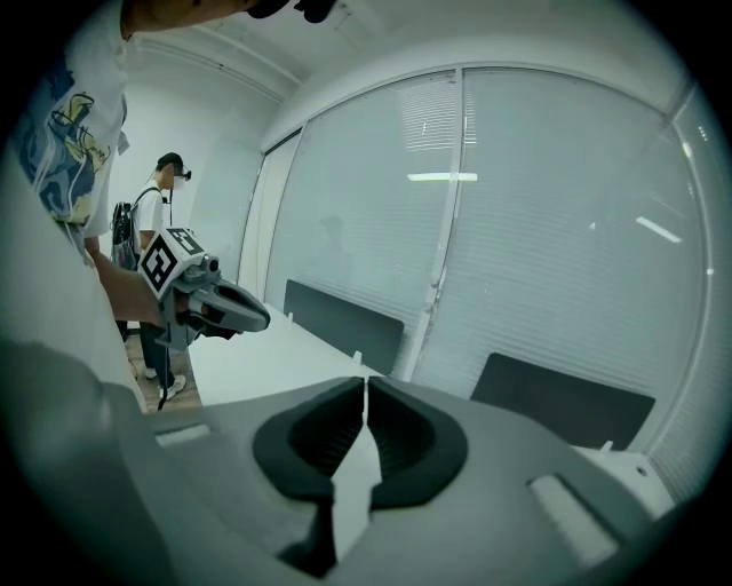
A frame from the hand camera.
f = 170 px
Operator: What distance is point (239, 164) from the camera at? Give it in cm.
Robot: The depth is 164 centimetres.
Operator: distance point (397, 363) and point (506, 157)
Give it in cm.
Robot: My estimate is 87 centimetres.
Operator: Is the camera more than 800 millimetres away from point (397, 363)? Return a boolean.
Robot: false
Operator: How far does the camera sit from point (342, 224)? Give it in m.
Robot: The camera is 0.81 metres from point (342, 224).
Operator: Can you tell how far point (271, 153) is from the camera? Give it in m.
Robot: Depth: 1.52 metres.
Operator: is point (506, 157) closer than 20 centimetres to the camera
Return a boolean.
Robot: false
